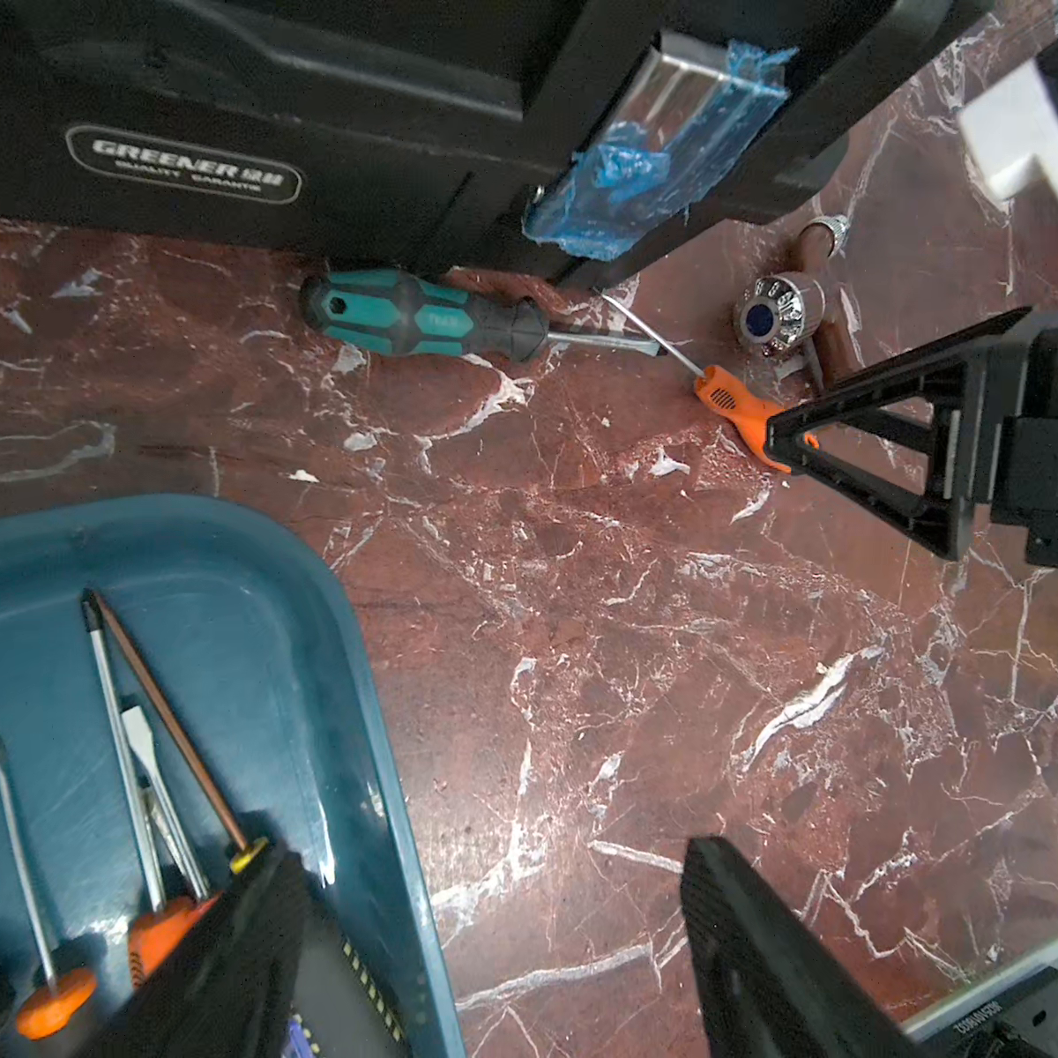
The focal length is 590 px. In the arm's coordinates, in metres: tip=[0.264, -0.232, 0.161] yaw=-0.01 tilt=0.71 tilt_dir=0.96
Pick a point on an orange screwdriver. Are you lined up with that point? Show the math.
Orange screwdriver: at (56, 1016)
Going straight down, the gripper lands at: (362, 742)
Error right in the image ~ -0.077 m
Error up in the image ~ -0.075 m
Image right, in the arm's axes = (cos(yaw), sin(yaw)) = (cos(-0.01), sin(-0.01)) = (1.000, -0.010)
Image up, in the arm's axes = (-sin(yaw), cos(yaw)) = (0.010, 1.000)
Move = error right * image right + error up * image up = -0.077 * (1.000, -0.010) + (-0.075) * (0.010, 1.000) = (-0.078, -0.074) m
Target = tip + move = (0.264, -0.232) + (-0.078, -0.074) = (0.186, -0.306) m
Distance to move = sqrt((-0.078)**2 + (-0.074)**2) = 0.108 m
Lined up (within 0.02 m)? 0.108 >= 0.02, so no
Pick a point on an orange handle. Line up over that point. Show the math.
Orange handle: at (156, 931)
Going straight down, the gripper lands at: (362, 742)
Error right in the image ~ -0.052 m
Error up in the image ~ -0.058 m
Image right, in the arm's axes = (cos(yaw), sin(yaw)) = (cos(-0.01), sin(-0.01)) = (1.000, -0.010)
Image up, in the arm's axes = (-sin(yaw), cos(yaw)) = (0.010, 1.000)
Move = error right * image right + error up * image up = -0.052 * (1.000, -0.010) + (-0.058) * (0.010, 1.000) = (-0.053, -0.057) m
Target = tip + move = (0.264, -0.232) + (-0.053, -0.057) = (0.211, -0.289) m
Distance to move = sqrt((-0.053)**2 + (-0.057)**2) = 0.078 m
Lined up to begin with (within 0.02 m)? 0.078 >= 0.02, so no
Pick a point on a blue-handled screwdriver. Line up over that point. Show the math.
Blue-handled screwdriver: at (391, 314)
Going straight down, the gripper lands at: (362, 742)
Error right in the image ~ 0.015 m
Error up in the image ~ 0.136 m
Image right, in the arm's axes = (cos(yaw), sin(yaw)) = (cos(-0.01), sin(-0.01)) = (1.000, -0.010)
Image up, in the arm's axes = (-sin(yaw), cos(yaw)) = (0.010, 1.000)
Move = error right * image right + error up * image up = 0.015 * (1.000, -0.010) + 0.136 * (0.010, 1.000) = (0.016, 0.136) m
Target = tip + move = (0.264, -0.232) + (0.016, 0.136) = (0.280, -0.096) m
Distance to move = sqrt(0.016**2 + 0.136**2) = 0.137 m
Lined up to begin with (within 0.02 m)? 0.137 >= 0.02, so no
